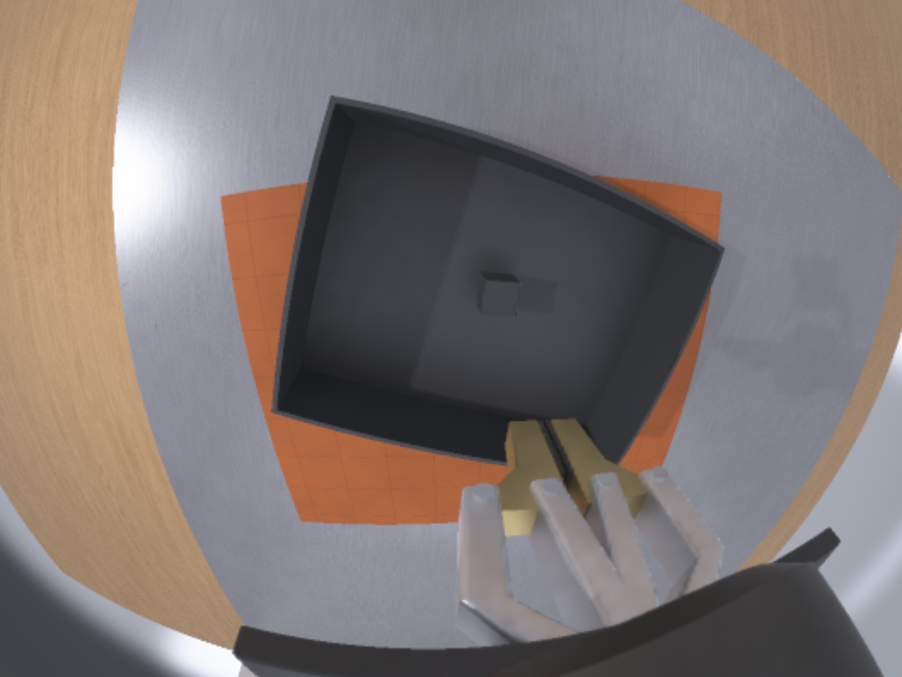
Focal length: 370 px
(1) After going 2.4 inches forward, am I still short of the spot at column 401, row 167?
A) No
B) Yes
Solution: B)
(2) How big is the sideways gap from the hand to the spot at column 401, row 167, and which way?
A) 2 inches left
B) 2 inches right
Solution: A)
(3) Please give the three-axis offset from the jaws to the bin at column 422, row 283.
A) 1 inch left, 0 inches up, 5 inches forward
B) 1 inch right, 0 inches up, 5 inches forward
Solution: A)
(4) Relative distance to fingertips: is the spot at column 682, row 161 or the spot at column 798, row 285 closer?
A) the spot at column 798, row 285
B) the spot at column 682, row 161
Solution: B)
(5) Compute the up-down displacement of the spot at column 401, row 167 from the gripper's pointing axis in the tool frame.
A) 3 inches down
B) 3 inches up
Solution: B)
